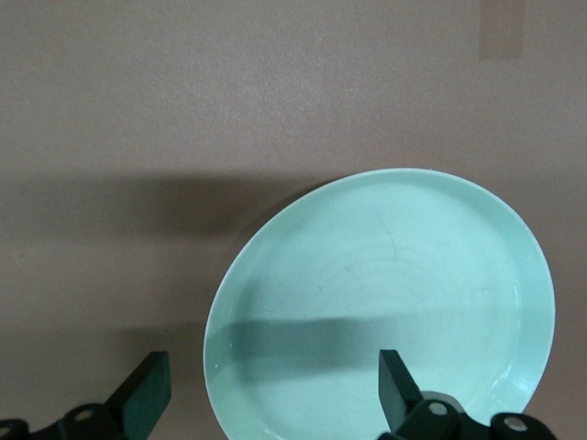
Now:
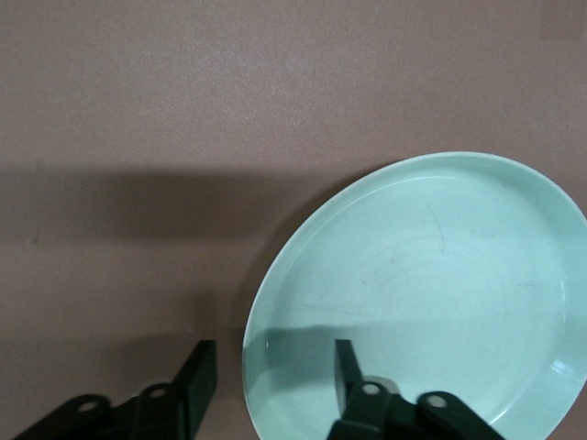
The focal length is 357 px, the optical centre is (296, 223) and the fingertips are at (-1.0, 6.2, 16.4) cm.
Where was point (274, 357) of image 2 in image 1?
[236, 354]
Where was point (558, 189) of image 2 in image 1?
[502, 202]
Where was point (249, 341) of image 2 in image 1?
[209, 342]
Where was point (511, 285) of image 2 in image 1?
[465, 290]
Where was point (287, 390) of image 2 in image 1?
[249, 384]
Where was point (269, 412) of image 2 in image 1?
[231, 404]
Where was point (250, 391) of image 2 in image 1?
[212, 384]
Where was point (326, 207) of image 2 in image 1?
[278, 220]
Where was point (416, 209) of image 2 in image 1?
[367, 220]
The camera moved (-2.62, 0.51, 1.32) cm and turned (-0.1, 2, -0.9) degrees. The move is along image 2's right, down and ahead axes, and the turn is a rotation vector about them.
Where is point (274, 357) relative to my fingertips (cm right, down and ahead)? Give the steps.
In image 1: (236, 354)
Lens distortion: small
Without the rotation = (236, 354) rotated by (0.1, -2, 0.9) degrees = (221, 353)
Shift in x = 221 - 274 = -53 px
Pixels from centre = 221 - 296 = -75 px
Depth = (focal length × move right - pixels from centre × move ahead) / shift = (357 × (-2.62) - (-75) × 1.32) / (-53) = (-935.34 - (-99)) / (-53) = -836.34 / (-53) = 15.8 cm
Right of the camera = (x - centre x) × depth / focal length = (274 - 296) × 15.8 / 357 = -1.0 cm
Down from the camera = (y - centre y) × depth / focal length = (357 - 223) × 15.8 / 357 = 5.9 cm
Offset = (right, down, depth) - fingertips = (-1.0, 5.9, 15.8) - (-1.0, 6.2, 16.4) = (0.0, -0.3, -0.6) cm
Between the fingers? yes
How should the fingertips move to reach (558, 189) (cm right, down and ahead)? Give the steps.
In image 1: (502, 202)
Lens distortion: small
Without the rotation = (502, 202) rotated by (0.1, -2, 0.9) degrees = (486, 205)
Shift in x = 486 - 558 = -72 px
Pixels from centre = 486 - 296 = 190 px
Depth = (focal length × move right - pixels from centre × move ahead) / shift = (357 × (-2.62) - 190 × 1.32) / (-72) = (-935.34 - 250.8) / (-72) = -1186.14 / (-72) = 16.5 cm
Right of the camera ≈ 12.3 cm
Down from the camera ≈ -1.6 cm
Offset = (right, down, depth) - fingertips = (12.3, -1.6, 16.5) - (-1.0, 6.2, 16.4) = (13.3, -7.8, 0.1) cm
Between the fingers? no
